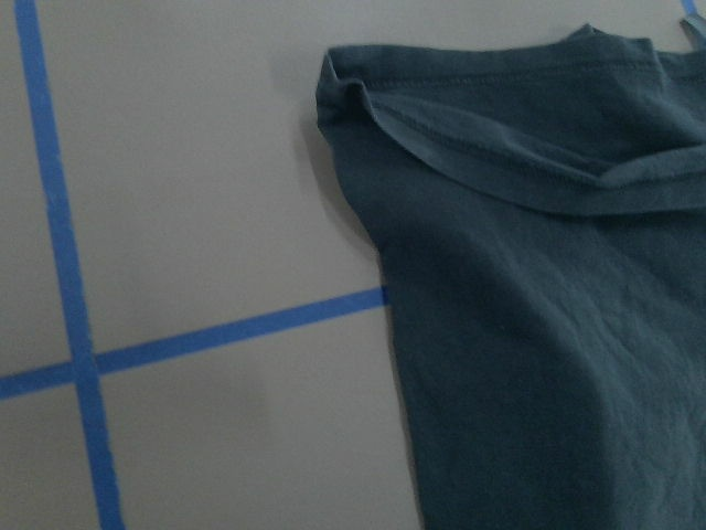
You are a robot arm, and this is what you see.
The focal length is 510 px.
> camera to the spot at (74, 69) distance pls
Report lengths in cm. Round it.
25
> Checking: how far is the spot at (74, 69) from the spot at (306, 64) in cm? Round it.
11
> What's the range from the camera to the spot at (277, 284) in cm? Round it.
25
> Please identify which of the spot at (457, 25) and the spot at (237, 283) is nearest the camera.
spot at (237, 283)
> From this vantage point, how far off is the spot at (306, 64) in cm? Round it.
27
> Find the distance between the spot at (237, 283) and the spot at (667, 443). Report lengths in cm. Round it.
23
> how far away is the spot at (472, 507) from the camera in this shot
Report lengths in cm. Round it.
24
> Tell me how far it is between the spot at (457, 25) and the spot at (472, 507). Report lengths in cm. Round it.
26
